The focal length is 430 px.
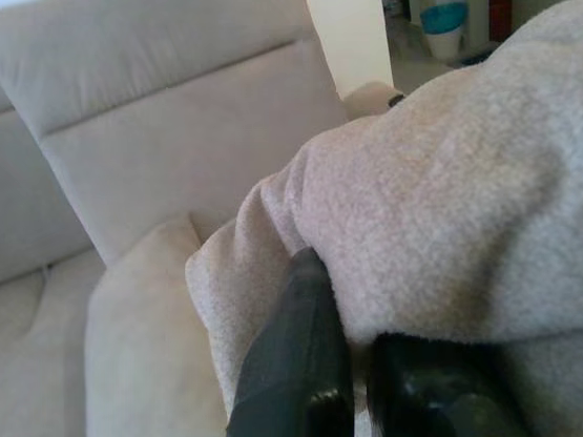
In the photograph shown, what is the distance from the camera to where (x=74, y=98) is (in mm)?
798

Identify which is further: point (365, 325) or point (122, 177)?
point (122, 177)

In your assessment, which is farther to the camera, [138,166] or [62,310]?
[62,310]

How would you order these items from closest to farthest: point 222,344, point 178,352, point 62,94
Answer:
point 222,344
point 178,352
point 62,94

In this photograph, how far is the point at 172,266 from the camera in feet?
2.474

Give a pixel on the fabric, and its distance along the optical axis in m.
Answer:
[460, 200], 0.054 m

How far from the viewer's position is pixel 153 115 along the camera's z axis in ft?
2.743

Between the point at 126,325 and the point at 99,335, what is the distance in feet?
0.217

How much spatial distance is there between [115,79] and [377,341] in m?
0.860

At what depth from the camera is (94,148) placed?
832 mm

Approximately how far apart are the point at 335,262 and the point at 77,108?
871mm

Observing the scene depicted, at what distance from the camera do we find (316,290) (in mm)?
66

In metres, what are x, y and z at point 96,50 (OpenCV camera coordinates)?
(-0.352, -0.302, 0.778)

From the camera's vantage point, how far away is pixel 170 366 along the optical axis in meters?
0.590

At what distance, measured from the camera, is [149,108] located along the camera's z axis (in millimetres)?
833

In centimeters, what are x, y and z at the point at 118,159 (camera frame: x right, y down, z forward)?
(-33.6, -11.5, 84.2)

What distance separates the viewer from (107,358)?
25.79 inches

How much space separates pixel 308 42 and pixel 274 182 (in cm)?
82.6
